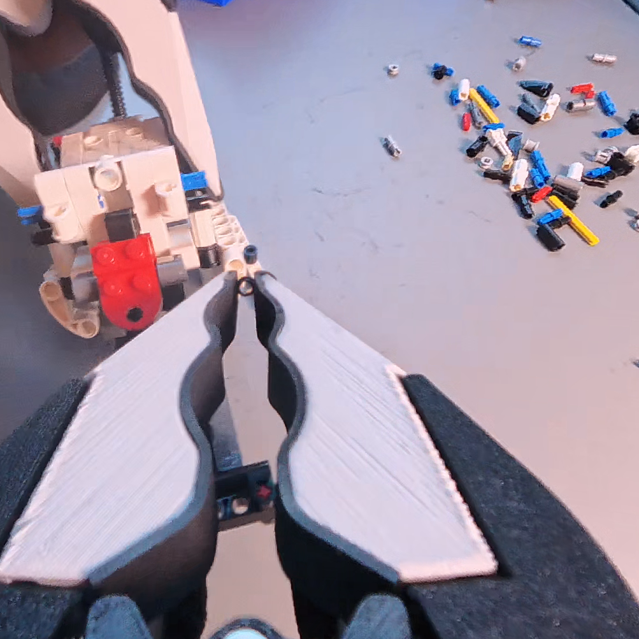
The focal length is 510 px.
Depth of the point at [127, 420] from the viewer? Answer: 8.2 cm
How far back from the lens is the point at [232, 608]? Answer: 18.7 cm
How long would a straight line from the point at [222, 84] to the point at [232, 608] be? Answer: 34.1 cm
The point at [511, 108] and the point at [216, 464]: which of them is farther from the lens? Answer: the point at [511, 108]
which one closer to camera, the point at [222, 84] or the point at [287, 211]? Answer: the point at [287, 211]
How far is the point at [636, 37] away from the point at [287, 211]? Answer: 35.1 cm
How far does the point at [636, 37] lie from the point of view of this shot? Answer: 46.3 cm
